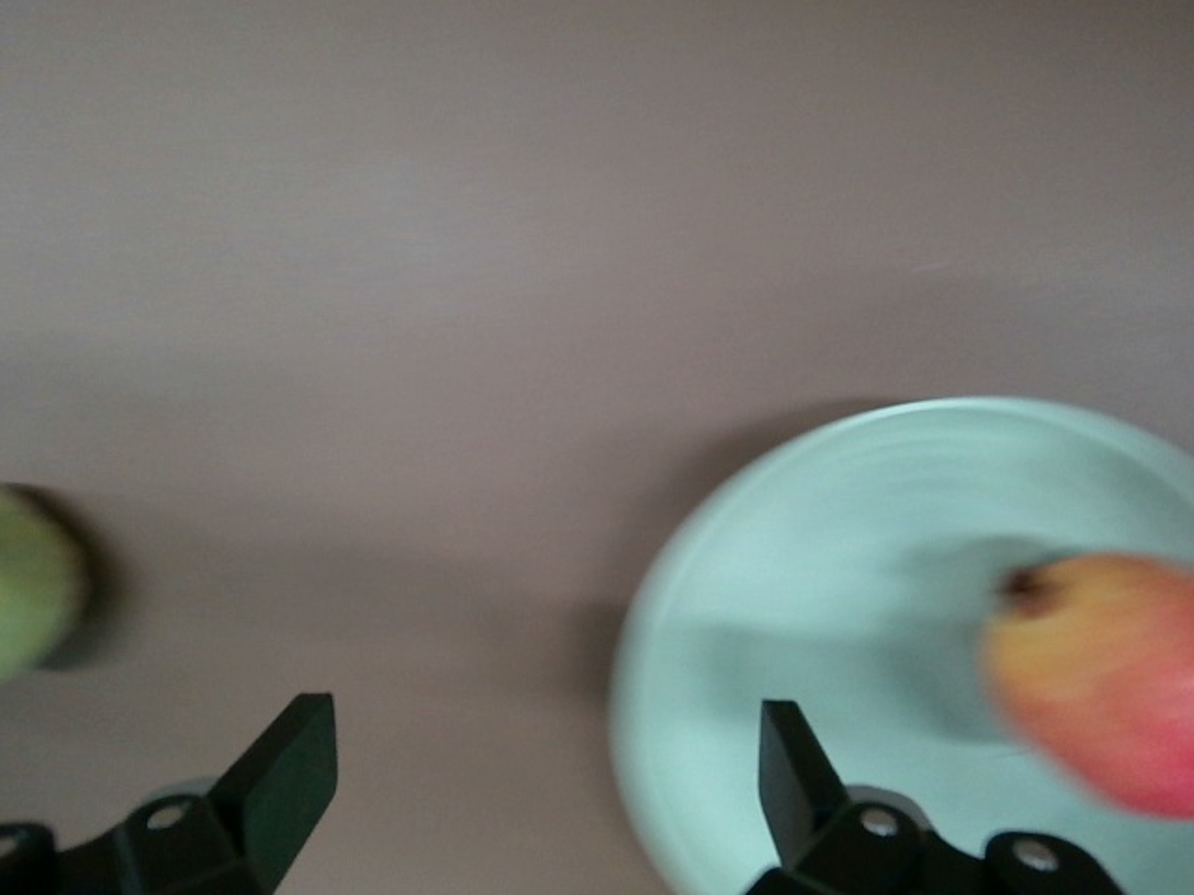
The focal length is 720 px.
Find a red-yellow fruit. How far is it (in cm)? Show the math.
Pixel: (1088, 644)
Edges: (1087, 554), (1087, 784)
Span in the image = 784 − 554 = 230 px
Real span ≈ 6.9 cm
Distance = focal length × real span ÷ span in the image = 720 × 6.9 ÷ 230 = 21.6 cm
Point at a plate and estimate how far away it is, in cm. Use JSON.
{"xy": [827, 586], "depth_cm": 26.0}
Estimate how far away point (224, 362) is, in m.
0.280
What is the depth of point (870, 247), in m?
0.253
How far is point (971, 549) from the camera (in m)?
0.256
